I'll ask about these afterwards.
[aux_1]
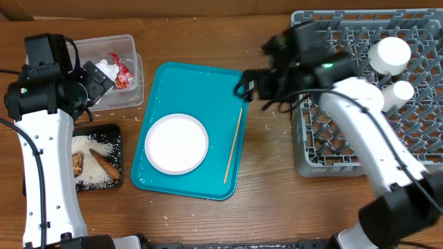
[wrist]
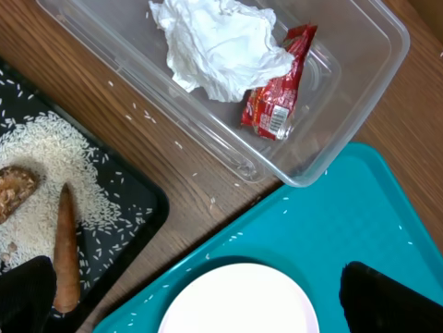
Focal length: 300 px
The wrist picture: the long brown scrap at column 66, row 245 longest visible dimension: 12.5 cm
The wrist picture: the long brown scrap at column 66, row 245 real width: 2.1 cm
